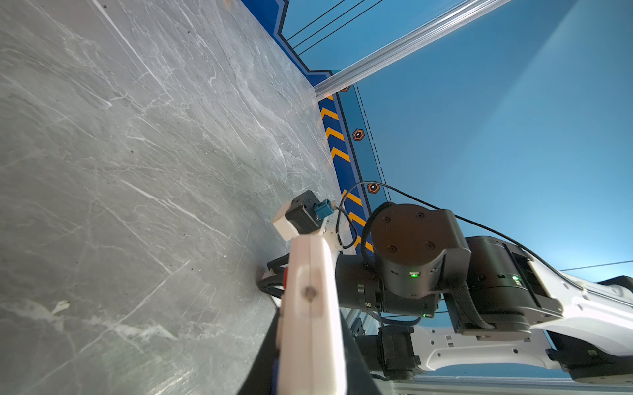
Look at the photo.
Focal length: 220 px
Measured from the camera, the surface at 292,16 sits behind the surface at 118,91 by 391 mm.
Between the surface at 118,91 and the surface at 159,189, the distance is 92 mm.
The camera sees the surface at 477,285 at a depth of 215 mm.
